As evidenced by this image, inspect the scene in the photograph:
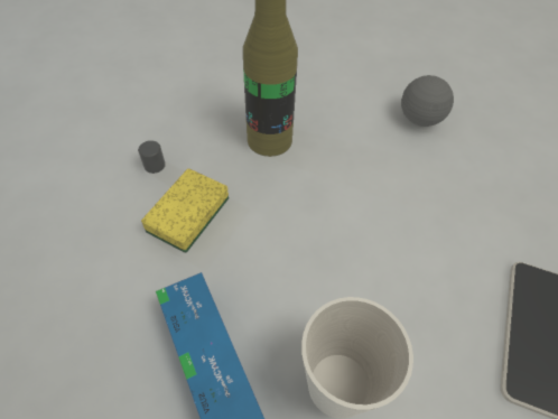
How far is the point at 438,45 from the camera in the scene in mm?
711

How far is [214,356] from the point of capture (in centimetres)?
38.1

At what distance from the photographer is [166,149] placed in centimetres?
56.6

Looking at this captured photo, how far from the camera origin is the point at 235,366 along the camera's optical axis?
37.7 cm

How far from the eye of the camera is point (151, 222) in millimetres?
472

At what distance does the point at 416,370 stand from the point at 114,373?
0.913ft

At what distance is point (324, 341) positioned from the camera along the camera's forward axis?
1.259 ft

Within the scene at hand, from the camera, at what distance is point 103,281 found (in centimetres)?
45.8

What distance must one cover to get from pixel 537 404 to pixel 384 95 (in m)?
0.425

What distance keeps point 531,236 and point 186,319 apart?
392 millimetres

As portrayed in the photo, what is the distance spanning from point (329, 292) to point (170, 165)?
25.4 cm

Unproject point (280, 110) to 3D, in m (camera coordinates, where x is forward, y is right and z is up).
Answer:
(0.502, 0.002, 0.114)

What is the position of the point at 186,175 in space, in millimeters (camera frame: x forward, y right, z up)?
(511, -108, 40)

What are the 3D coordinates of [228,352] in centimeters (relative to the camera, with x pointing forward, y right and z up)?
(38.3, -4.4, -12.4)

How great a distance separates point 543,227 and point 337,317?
0.306m

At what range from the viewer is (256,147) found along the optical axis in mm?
556

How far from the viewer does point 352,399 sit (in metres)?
0.393

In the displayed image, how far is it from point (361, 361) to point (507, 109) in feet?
1.438
